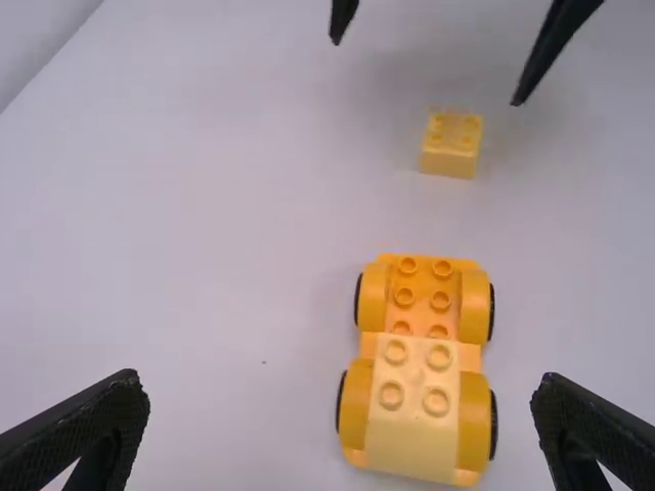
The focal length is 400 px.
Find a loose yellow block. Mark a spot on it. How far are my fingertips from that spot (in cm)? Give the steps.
Where the fingertips would meet: at (338, 394), depth ≈ 9.5 cm
Loose yellow block: at (449, 153), depth ≈ 22.8 cm
Forward = object depth − fingertip depth = 22.8 − 9.5 = 13.3 cm
Right of the fingertips ≈ 6.4 cm
Down from the fingertips ≈ -8.9 cm
Straight-line distance = √(forward² + right² + down²) = √(13.3² + 6.4² + (-8.9)²) = 17.2 cm
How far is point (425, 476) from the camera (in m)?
0.14
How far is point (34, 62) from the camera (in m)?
0.41
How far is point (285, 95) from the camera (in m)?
0.31
